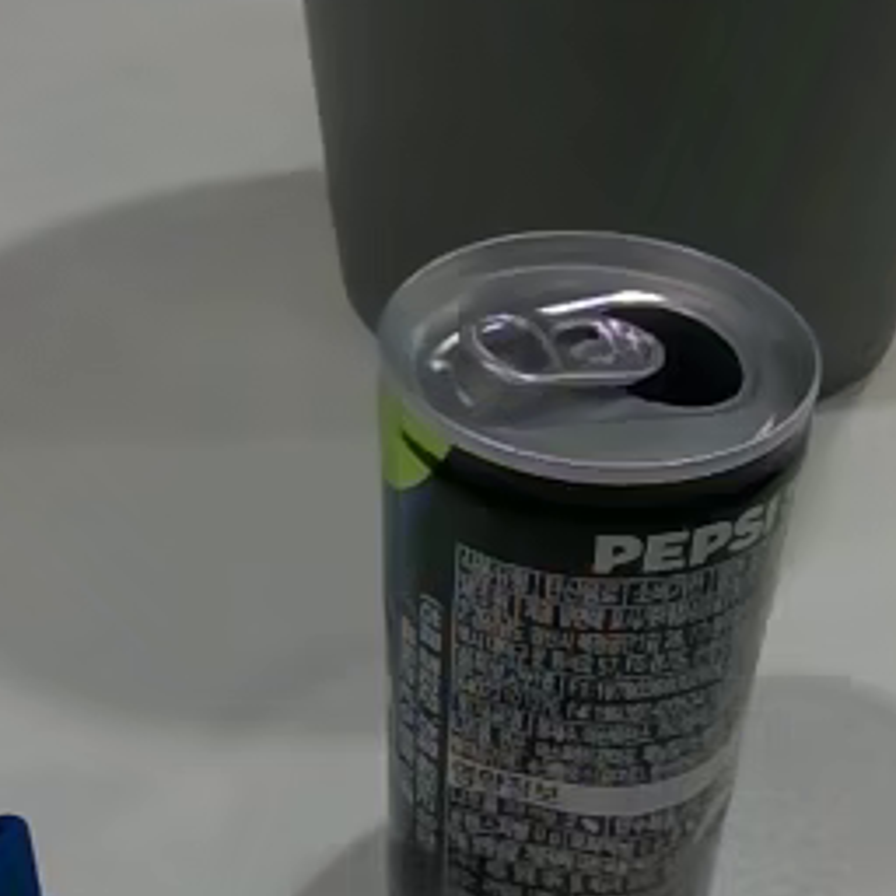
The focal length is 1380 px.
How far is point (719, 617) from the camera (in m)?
0.163
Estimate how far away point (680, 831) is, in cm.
18.6
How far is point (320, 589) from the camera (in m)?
0.273
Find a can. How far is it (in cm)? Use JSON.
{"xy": [586, 502], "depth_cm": 14.9}
